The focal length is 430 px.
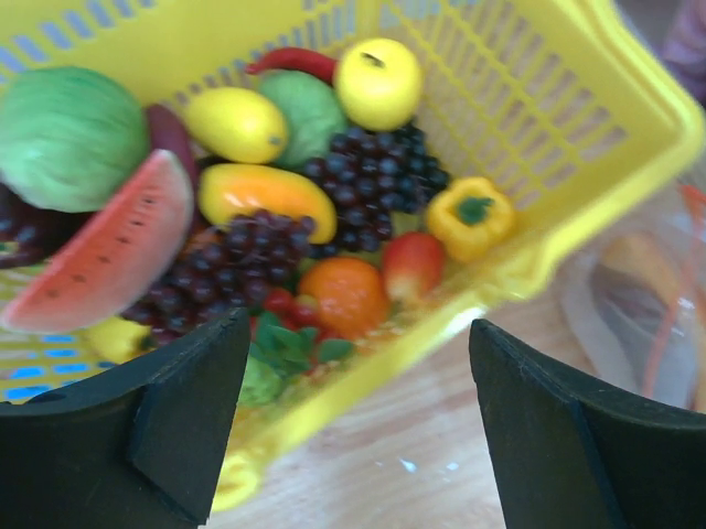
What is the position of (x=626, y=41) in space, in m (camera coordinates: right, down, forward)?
(0.150, -0.128, 0.240)

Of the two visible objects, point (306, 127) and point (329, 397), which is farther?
point (306, 127)

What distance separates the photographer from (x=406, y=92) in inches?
14.87

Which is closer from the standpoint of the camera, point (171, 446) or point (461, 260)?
point (171, 446)

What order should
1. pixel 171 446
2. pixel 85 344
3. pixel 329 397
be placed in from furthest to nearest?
pixel 85 344
pixel 329 397
pixel 171 446

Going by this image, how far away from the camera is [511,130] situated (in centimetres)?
34.7

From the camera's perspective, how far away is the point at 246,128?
0.340 metres

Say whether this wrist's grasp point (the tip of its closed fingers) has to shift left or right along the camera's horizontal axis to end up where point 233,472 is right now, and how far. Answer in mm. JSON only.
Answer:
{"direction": "left", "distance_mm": 54}

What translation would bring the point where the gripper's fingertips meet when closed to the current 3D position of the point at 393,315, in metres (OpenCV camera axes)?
(0.032, 0.026, 0.256)

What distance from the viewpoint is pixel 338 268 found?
39.3 centimetres

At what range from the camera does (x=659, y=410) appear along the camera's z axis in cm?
7.2

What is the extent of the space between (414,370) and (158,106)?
338 mm

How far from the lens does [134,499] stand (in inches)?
3.03

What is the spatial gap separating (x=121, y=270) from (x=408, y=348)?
22.6cm

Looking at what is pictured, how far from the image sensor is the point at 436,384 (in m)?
0.429

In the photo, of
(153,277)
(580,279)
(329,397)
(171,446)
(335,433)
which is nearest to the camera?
(171,446)

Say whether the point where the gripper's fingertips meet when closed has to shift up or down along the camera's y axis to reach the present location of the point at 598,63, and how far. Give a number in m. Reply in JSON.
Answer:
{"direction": "up", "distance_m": 0.140}

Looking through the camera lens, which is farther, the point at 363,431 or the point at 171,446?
the point at 363,431

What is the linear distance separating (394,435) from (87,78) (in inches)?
15.00

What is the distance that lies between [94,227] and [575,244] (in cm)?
29.1

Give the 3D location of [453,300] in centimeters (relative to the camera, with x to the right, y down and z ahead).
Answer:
(4.7, 1.6, 21.5)

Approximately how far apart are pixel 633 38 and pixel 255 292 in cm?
28.7

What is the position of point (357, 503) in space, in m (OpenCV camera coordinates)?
(-0.002, 0.221, 0.403)

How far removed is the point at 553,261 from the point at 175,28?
31.8 centimetres

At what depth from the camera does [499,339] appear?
11.8cm

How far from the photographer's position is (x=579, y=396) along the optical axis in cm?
8.0

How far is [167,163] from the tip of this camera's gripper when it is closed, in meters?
0.219
